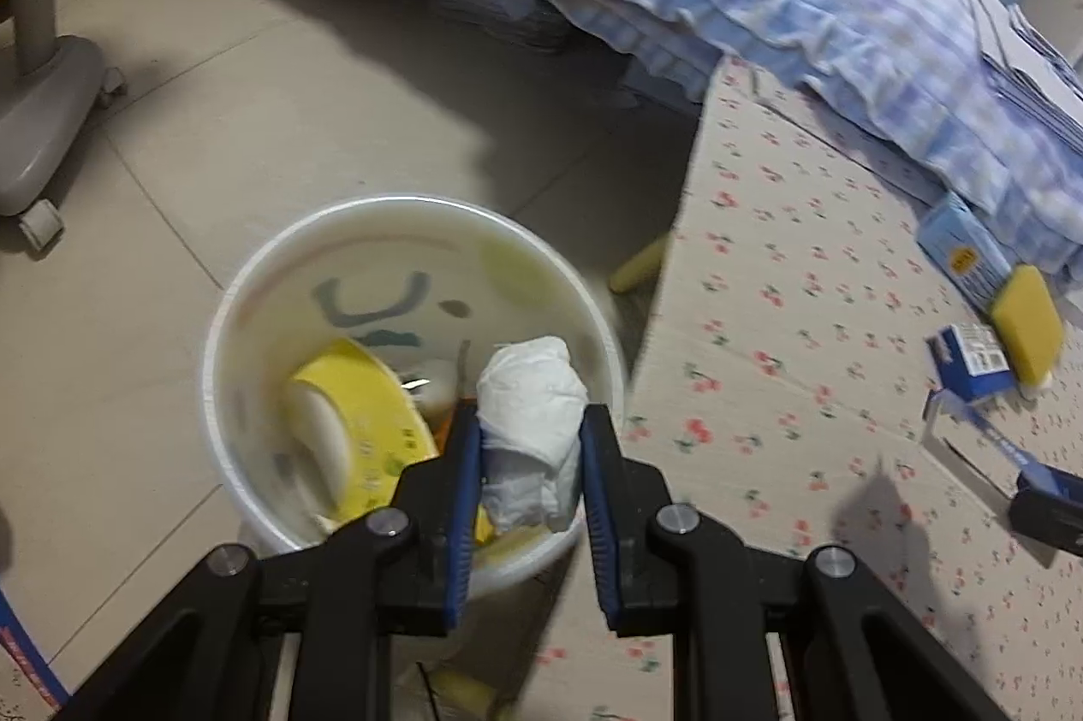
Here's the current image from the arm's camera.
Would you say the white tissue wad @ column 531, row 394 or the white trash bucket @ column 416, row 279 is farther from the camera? the white trash bucket
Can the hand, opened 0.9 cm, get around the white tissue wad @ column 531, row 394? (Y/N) N
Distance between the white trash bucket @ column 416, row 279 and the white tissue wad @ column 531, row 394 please 7.9 in
